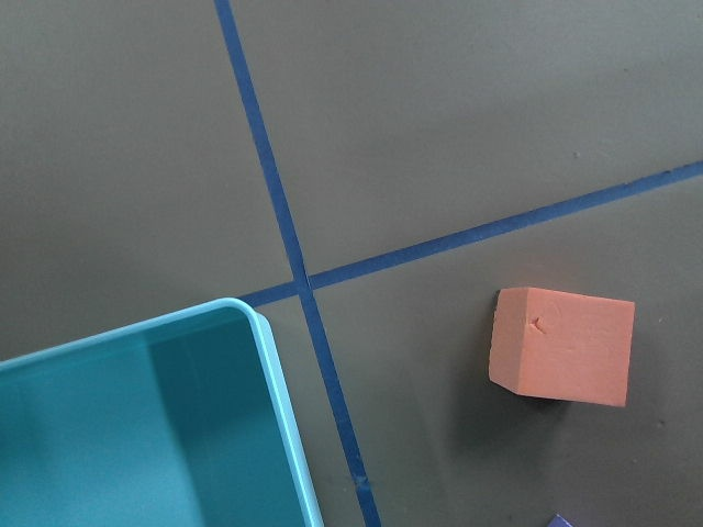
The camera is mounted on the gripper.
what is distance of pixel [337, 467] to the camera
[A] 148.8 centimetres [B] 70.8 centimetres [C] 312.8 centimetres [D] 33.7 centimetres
D
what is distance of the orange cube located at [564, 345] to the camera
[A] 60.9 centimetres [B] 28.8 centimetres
B
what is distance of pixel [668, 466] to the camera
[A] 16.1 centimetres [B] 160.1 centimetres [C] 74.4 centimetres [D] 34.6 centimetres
D
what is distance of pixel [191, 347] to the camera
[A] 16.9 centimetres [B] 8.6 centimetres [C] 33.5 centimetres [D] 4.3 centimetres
C
